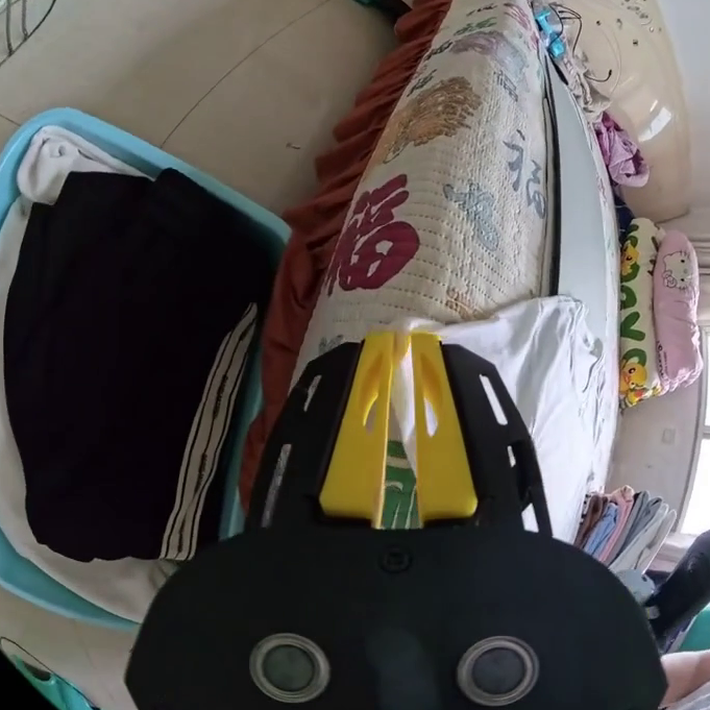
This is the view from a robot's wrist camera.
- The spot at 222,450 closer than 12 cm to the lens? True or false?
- False
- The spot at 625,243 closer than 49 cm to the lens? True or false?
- False
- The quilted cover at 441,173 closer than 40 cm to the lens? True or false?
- True
